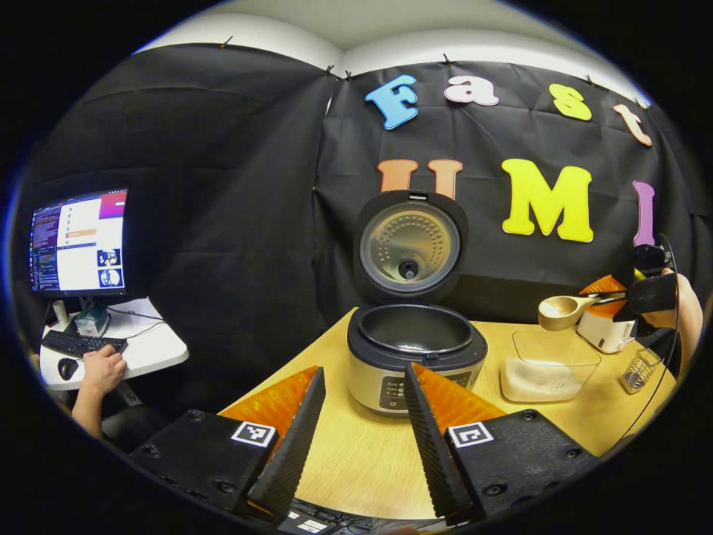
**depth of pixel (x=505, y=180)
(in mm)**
The camera is 611 mm from pixel (x=505, y=180).

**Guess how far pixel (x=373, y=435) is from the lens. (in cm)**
26.8 cm from the camera.

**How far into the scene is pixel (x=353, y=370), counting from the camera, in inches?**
It's about 12.4 in away.

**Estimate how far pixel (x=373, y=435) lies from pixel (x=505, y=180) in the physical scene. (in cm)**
~84.3 cm

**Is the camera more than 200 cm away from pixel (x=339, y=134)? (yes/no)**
no

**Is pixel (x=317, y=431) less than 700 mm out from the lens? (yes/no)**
yes

